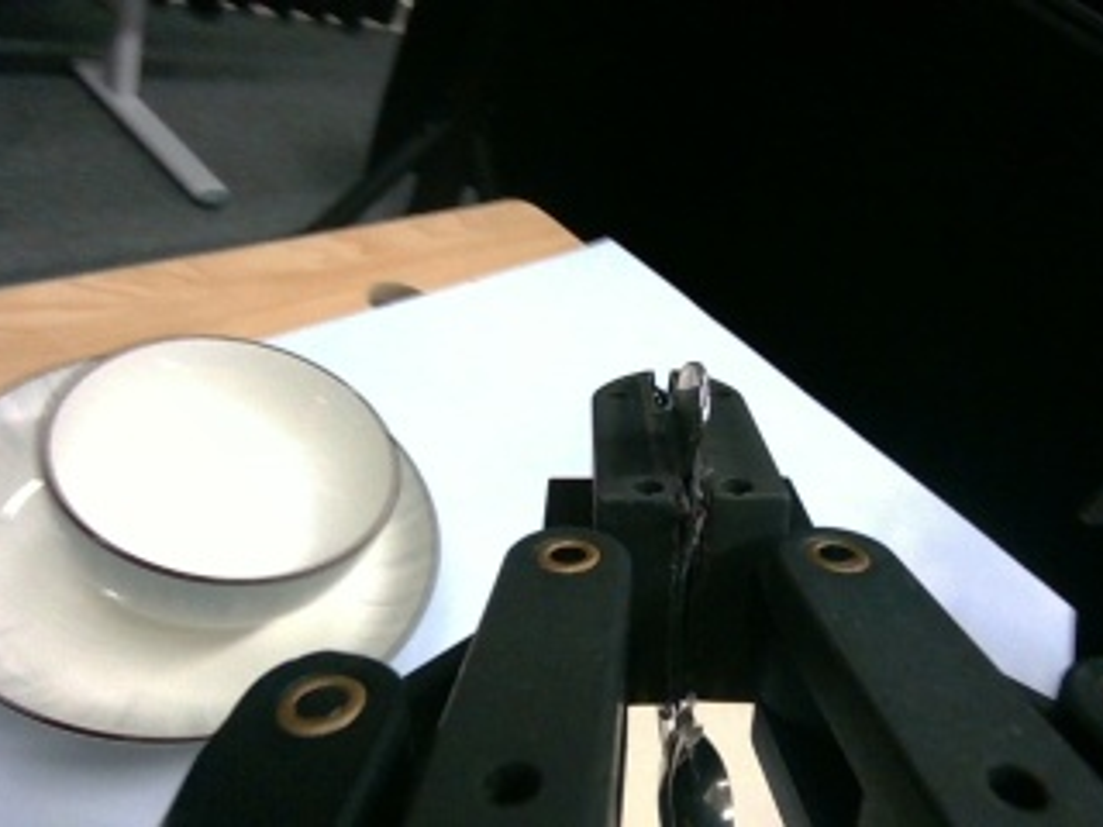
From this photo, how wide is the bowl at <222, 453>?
106mm
